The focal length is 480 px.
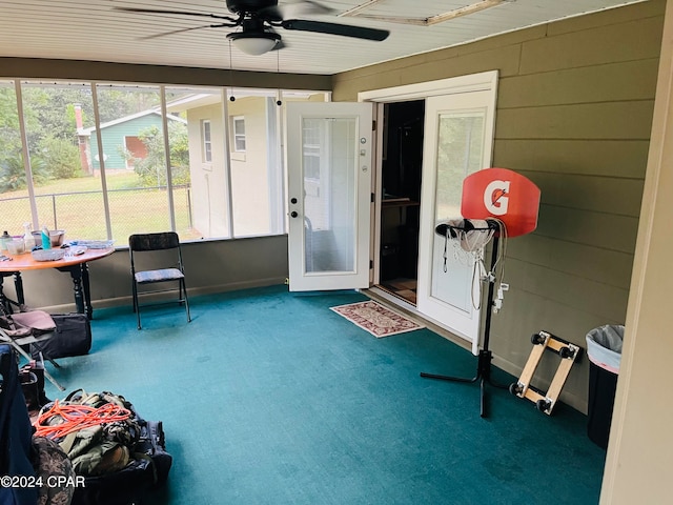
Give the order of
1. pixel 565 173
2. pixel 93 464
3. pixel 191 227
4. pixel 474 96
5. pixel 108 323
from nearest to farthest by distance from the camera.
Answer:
pixel 93 464, pixel 565 173, pixel 474 96, pixel 108 323, pixel 191 227

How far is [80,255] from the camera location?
409cm

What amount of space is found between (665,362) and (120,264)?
494cm

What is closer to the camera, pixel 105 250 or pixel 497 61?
pixel 497 61

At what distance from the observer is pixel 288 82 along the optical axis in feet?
17.6

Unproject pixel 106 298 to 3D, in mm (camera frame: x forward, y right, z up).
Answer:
(4898, -2327, -463)

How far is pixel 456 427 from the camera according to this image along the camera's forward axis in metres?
2.88

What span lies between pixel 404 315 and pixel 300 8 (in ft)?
9.77

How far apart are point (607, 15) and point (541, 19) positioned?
1.27 ft

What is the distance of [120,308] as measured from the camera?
4.87 metres

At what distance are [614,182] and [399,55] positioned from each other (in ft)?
7.47

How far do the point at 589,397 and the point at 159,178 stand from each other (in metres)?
4.35

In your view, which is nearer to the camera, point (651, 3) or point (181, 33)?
point (651, 3)

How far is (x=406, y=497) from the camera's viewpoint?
7.64 ft

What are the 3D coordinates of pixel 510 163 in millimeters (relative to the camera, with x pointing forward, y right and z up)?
(3385, 1218, 622)

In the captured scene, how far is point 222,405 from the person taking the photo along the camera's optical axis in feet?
10.2

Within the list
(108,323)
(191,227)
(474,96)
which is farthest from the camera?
(191,227)

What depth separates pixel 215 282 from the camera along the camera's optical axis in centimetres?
540

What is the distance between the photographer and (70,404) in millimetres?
2564

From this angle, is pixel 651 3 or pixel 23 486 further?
pixel 651 3

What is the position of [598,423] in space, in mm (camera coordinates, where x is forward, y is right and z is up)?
(2668, 1447, -943)

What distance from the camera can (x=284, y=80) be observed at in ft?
17.6

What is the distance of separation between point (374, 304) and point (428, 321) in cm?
69
